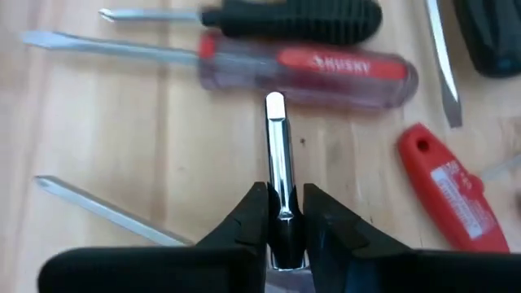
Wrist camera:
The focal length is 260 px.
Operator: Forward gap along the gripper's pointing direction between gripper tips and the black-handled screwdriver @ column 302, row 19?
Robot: About 4.8 centimeters, forward only.
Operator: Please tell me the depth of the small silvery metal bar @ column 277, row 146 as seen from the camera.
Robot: 10.1 centimeters or so.
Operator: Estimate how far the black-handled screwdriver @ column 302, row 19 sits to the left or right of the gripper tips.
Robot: 1.0 centimeters to the right, approximately.
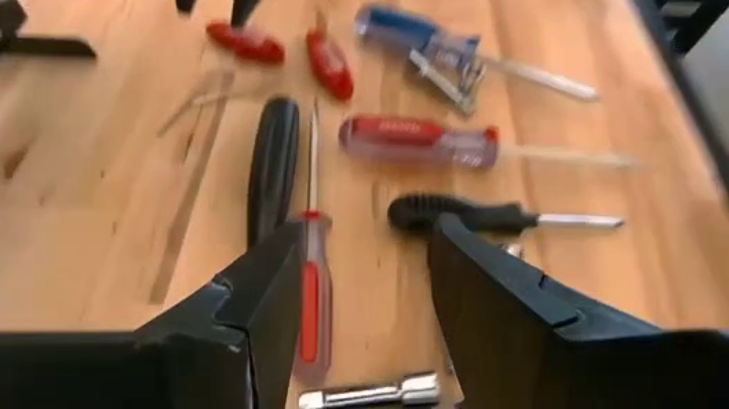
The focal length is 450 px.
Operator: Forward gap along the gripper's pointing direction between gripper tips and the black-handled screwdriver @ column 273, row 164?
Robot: About 17.2 centimeters, forward only.
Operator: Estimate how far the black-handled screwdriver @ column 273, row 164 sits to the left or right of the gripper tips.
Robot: 4.3 centimeters to the left, approximately.
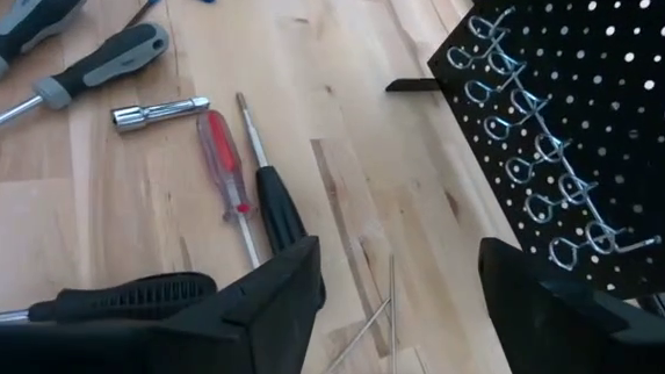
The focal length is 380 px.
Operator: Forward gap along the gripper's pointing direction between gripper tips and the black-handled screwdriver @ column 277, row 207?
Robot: About 16.2 centimeters, forward only.
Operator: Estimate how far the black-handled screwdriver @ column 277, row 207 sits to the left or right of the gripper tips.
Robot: 7.7 centimeters to the left, approximately.
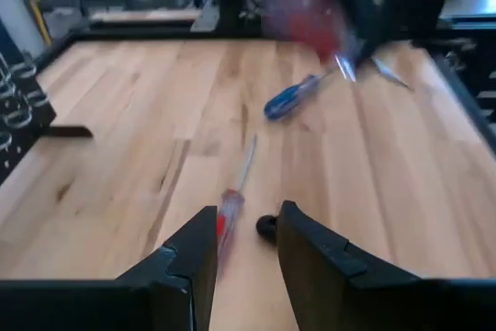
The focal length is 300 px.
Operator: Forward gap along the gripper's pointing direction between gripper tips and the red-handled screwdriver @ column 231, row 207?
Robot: About 17.6 centimeters, forward only.
